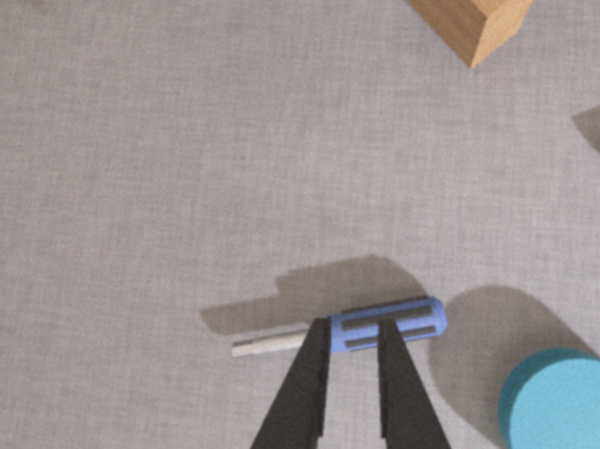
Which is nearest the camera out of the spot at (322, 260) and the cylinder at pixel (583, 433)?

The cylinder at pixel (583, 433) is closer to the camera.

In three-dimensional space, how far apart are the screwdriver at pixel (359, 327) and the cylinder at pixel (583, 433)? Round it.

Around 4 inches.

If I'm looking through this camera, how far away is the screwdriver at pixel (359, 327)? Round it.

The depth is 7 inches.

